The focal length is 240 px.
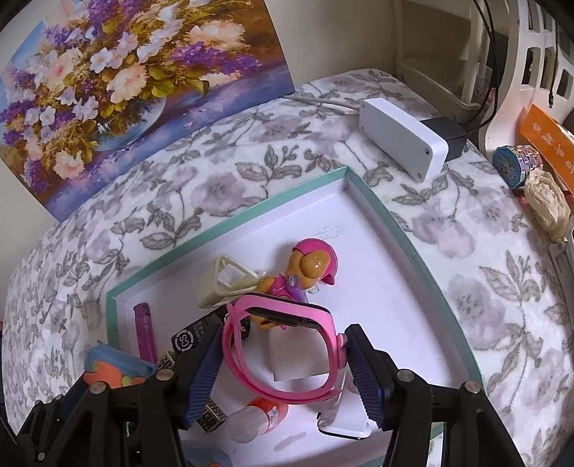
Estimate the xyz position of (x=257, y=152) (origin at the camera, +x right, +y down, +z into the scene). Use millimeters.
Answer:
(-37, -104, 298)

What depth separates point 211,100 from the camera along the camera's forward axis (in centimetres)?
34.0

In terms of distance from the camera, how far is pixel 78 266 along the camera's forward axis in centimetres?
29.2

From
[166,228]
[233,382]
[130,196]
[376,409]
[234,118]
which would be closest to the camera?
[376,409]

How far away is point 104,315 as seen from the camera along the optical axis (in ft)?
0.76

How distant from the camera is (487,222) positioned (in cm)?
19.0

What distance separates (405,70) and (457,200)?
14.25 inches

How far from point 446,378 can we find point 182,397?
0.607ft

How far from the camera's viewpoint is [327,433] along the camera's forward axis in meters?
0.10

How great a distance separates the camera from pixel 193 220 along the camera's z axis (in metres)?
0.27

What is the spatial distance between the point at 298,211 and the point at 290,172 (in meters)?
0.06

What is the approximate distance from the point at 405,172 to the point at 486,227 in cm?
10.6

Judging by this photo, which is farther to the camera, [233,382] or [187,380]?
[233,382]

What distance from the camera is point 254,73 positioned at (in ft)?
1.06

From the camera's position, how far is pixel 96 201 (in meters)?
0.37

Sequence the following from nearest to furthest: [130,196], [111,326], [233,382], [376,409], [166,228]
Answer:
[376,409], [233,382], [111,326], [166,228], [130,196]

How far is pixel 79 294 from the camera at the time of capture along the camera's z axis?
263mm

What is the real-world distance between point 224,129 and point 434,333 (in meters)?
0.38

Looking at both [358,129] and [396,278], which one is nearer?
[396,278]

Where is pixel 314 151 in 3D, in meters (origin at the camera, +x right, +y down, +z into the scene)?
(0.033, -0.098, 0.275)

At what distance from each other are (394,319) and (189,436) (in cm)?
20.7

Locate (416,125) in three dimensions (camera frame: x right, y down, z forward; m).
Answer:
(0.133, -0.116, 0.209)

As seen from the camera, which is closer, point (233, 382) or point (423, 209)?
point (233, 382)
